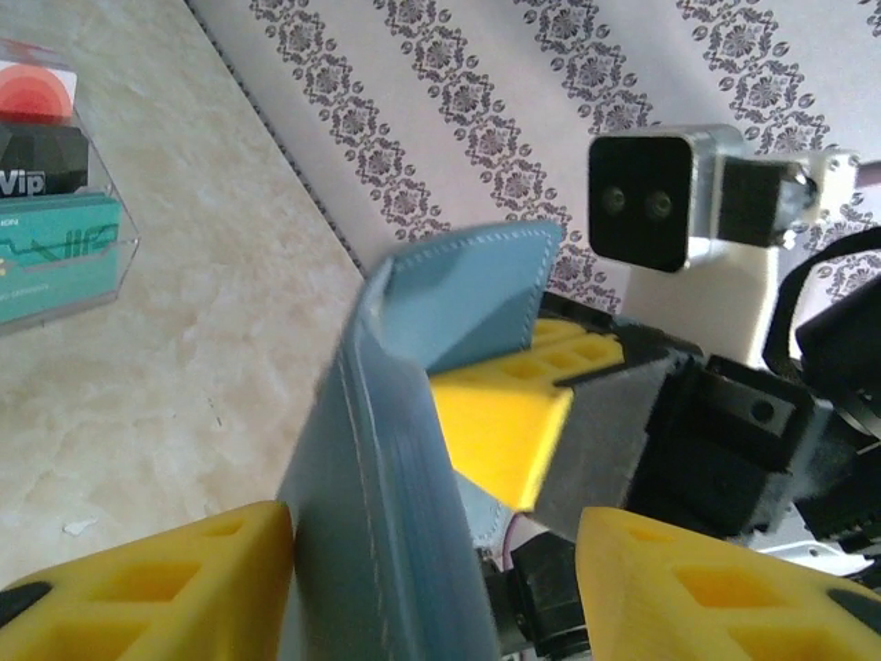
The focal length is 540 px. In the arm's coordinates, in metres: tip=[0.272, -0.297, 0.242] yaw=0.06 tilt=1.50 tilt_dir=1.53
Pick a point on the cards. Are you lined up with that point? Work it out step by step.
Cards: pixel (48, 207)
Going straight down, the gripper lands: below the picture
Offset right in the picture ≈ -0.104 m
Offset up in the picture ≈ 0.199 m
Picture right, in the arm's axes = (cos(yaw), sin(yaw)) = (cos(0.06), sin(0.06)) = (0.998, 0.060)
Picture up, in the arm's axes = (-sin(yaw), cos(yaw)) = (-0.060, 0.998)
Move = offset right * picture right + offset up * picture up = -0.104 * (0.998, 0.060) + 0.199 * (-0.060, 0.998) = (-0.116, 0.192) m
Target = tip + move = (0.272, -0.297) + (-0.116, 0.192) = (0.156, -0.105) m
Distance to move = sqrt((-0.116)^2 + 0.192^2) = 0.224 m
Lined up (within 0.02 m)? 0.224 >= 0.02, so no
